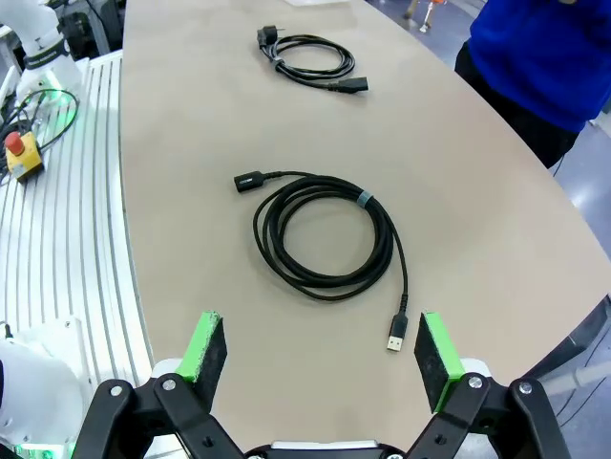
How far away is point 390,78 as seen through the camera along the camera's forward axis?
1.772 feet

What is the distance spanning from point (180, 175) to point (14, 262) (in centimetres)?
40.9

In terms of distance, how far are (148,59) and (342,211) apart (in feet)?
1.58

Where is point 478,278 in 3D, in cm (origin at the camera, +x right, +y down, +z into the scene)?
(19.1, 4.7, 35.6)

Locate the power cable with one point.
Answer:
(305, 57)

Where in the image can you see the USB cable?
[325,234]

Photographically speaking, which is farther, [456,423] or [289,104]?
[289,104]

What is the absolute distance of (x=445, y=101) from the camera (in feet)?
1.71

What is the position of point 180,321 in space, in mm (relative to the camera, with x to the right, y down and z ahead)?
(-121, 81, 311)

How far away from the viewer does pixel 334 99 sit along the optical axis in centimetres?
49.5

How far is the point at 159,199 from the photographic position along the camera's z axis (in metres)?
0.38

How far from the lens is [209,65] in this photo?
1.750 feet

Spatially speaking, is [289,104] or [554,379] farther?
[554,379]

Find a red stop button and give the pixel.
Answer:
(12, 141)

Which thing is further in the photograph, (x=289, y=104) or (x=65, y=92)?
(x=65, y=92)

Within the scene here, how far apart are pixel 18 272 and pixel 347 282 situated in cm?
57.4

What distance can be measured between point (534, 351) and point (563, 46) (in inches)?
22.99

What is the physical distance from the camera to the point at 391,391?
290 millimetres

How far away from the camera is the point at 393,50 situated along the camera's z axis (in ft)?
1.97

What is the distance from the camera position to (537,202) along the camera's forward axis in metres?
0.42
